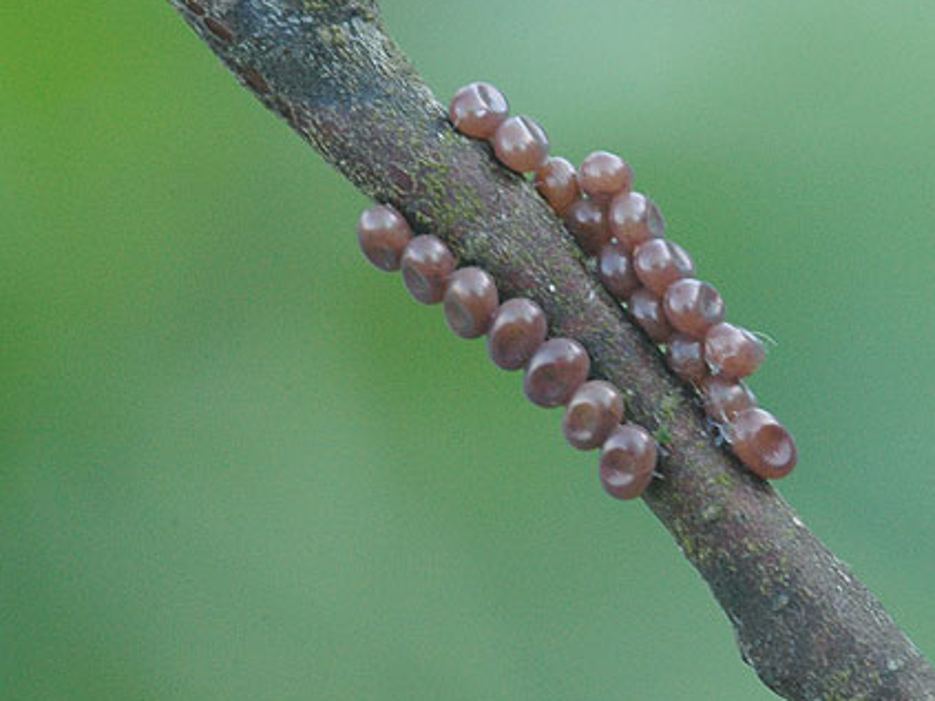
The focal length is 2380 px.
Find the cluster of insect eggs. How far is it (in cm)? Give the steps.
Pixel: (620, 273)
Edge pixels: (452, 118), (788, 472)
Apparent span = √((788 - 452)² + (472 - 118)²) = 488 px
Real span ≈ 1.5 cm
Distance from the camera = focal length × real span / apparent span = 2380 × 1.5 / 488 = 7.3 cm
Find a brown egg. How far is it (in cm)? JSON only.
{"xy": [761, 443], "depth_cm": 7.1}
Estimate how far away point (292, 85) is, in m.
0.071
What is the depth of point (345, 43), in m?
0.071
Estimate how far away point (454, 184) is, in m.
0.071
